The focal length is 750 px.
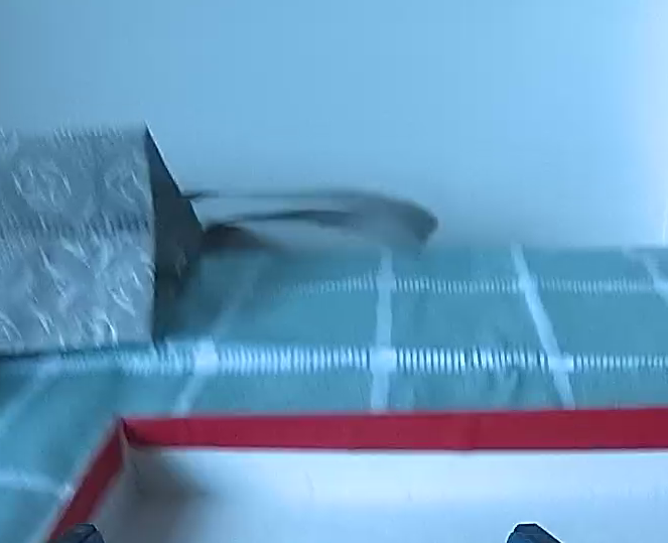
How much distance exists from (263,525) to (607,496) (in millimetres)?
129

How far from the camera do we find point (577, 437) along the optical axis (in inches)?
10.65

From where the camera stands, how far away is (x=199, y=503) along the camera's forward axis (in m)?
0.274

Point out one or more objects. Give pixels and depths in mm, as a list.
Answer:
- red tray (476, 430): 273 mm

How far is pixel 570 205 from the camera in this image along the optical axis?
2.236 feet

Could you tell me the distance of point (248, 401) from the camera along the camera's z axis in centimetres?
34.9

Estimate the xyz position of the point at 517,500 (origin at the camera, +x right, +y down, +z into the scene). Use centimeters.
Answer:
(6.9, 8.3, 26.5)

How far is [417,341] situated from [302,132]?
1.076ft

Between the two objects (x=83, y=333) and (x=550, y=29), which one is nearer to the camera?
(x=83, y=333)

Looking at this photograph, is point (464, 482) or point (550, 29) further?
point (550, 29)

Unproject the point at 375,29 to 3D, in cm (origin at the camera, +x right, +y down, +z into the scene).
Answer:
(3.7, -21.3, 64.0)

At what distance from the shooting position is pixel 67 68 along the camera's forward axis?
0.665 m

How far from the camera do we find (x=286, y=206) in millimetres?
514

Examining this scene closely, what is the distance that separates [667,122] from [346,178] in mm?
307

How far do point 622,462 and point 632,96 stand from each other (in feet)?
1.548

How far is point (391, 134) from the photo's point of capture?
672mm

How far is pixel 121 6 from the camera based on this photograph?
64.4 cm

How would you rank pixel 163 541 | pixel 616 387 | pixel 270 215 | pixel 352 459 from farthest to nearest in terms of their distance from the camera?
1. pixel 270 215
2. pixel 616 387
3. pixel 352 459
4. pixel 163 541
